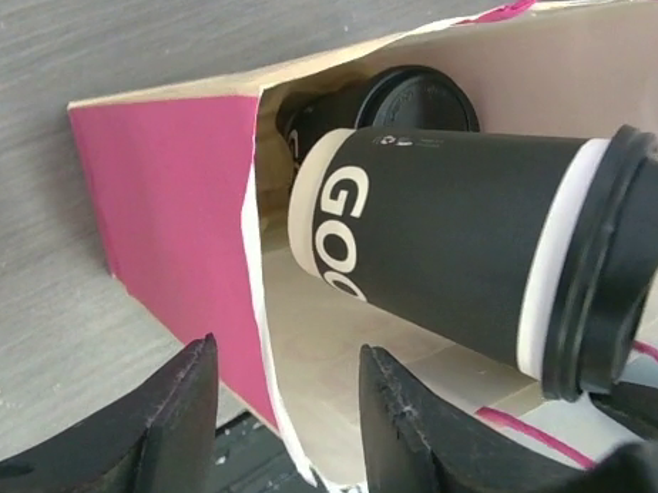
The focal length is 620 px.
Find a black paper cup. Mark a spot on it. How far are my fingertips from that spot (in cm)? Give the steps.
Where the fingertips would meet: at (285, 351), depth ≈ 14.9 cm
Black paper cup: at (499, 237), depth ≈ 17.5 cm
Forward = object depth − fingertip depth = 17.5 − 14.9 = 2.6 cm
Right of the fingertips ≈ 6.0 cm
Down from the fingertips ≈ -2.9 cm
Distance = √(forward² + right² + down²) = √(2.6² + 6.0² + (-2.9)²) = 7.2 cm
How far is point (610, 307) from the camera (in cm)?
16.5
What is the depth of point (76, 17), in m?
0.369
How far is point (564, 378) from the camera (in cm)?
17.9
